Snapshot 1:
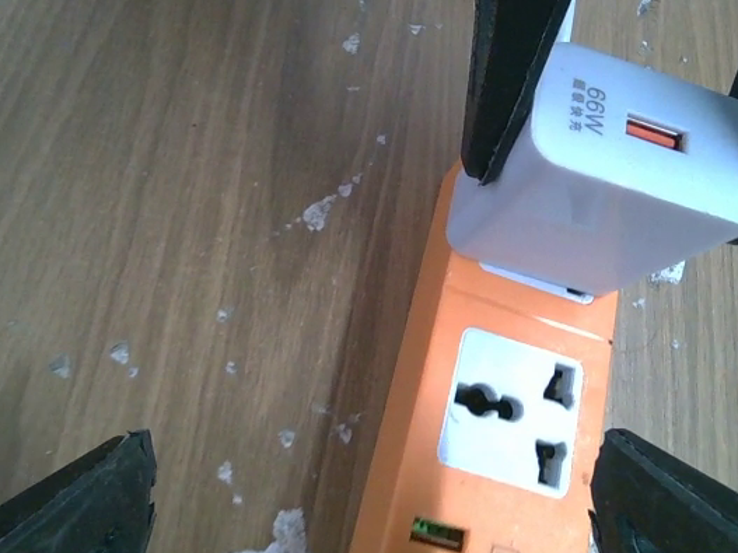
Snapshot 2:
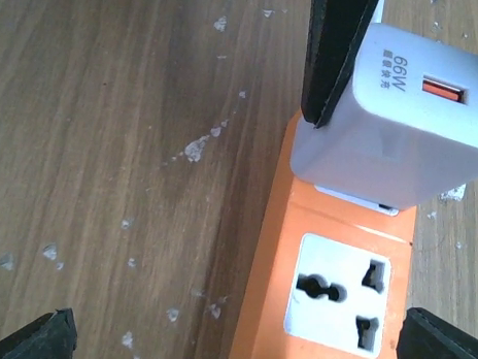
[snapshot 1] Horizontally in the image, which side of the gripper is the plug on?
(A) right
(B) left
A
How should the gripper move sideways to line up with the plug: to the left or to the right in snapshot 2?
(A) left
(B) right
B
